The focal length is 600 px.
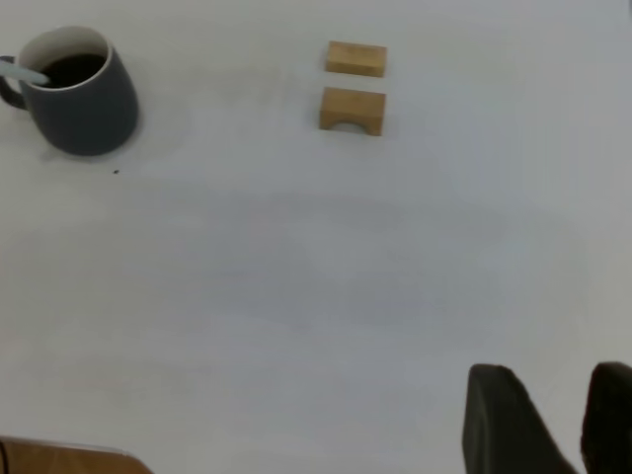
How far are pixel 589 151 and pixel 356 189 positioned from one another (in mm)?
228

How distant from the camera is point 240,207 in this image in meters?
0.540

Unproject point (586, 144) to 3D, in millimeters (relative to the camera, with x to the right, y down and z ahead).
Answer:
(265, -95, 584)

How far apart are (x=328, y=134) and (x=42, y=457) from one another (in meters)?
0.365

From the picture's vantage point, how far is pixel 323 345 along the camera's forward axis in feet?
1.570

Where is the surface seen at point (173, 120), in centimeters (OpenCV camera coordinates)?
(-13.4, -11.9, 58.7)

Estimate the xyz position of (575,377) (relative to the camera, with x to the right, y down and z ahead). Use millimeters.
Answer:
(205, 105, 471)

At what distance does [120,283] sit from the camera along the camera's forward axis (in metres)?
0.501

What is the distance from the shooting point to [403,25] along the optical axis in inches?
25.95

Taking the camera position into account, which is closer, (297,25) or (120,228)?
(120,228)

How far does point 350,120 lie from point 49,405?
0.354 metres

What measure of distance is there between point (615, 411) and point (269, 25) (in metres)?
0.610

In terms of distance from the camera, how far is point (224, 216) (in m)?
0.535

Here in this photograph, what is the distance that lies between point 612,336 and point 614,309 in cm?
2.4

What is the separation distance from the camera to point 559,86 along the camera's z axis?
0.620m

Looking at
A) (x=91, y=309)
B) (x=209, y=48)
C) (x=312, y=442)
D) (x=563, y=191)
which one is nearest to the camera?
(x=312, y=442)

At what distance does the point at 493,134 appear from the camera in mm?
587

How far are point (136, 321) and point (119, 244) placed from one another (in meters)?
0.075

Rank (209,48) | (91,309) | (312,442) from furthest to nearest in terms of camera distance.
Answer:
1. (209,48)
2. (91,309)
3. (312,442)

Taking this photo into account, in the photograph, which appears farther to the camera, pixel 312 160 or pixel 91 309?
pixel 312 160

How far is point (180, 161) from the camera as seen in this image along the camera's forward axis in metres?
0.563

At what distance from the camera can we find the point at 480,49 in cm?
64.4

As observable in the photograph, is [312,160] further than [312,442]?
Yes
